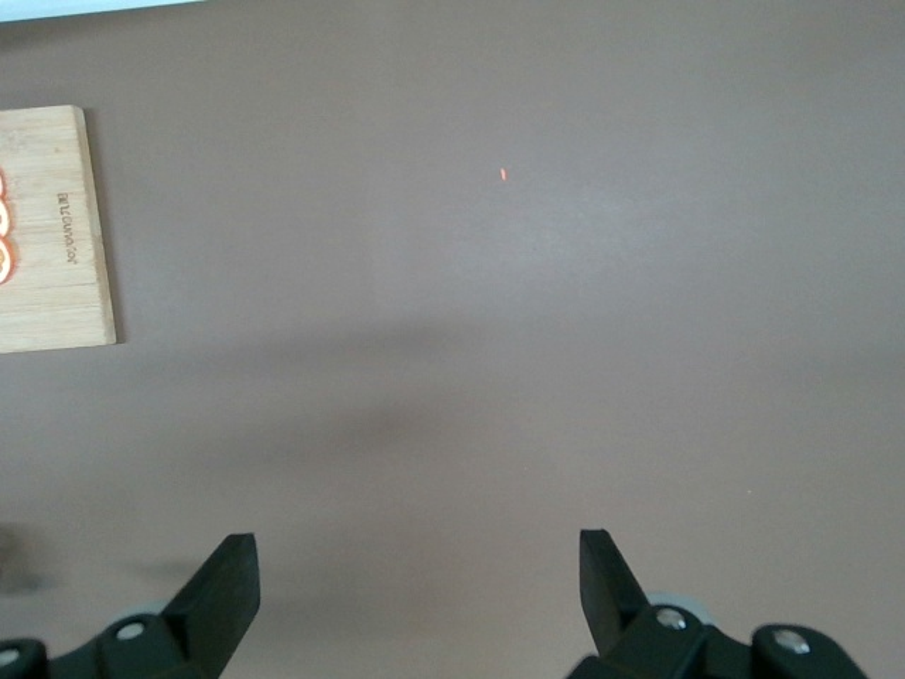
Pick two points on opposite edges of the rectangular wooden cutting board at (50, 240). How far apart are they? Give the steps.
Physical size ~ 23.7 cm
Edges: (41, 107), (58, 347)
Size in the image = sqrt((58 - 41)**2 + (347 - 107)**2) = 241 px
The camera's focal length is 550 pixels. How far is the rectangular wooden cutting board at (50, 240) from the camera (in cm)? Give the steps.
Distance = focal length * physical size / size in the image = 550 * 23.7 / 241 = 54.1 cm
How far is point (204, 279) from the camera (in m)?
0.56
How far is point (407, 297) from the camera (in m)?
0.56
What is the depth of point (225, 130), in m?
0.54
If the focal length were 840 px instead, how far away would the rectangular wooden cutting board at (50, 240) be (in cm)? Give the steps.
Distance = focal length * physical size / size in the image = 840 * 23.7 / 241 = 82.6 cm
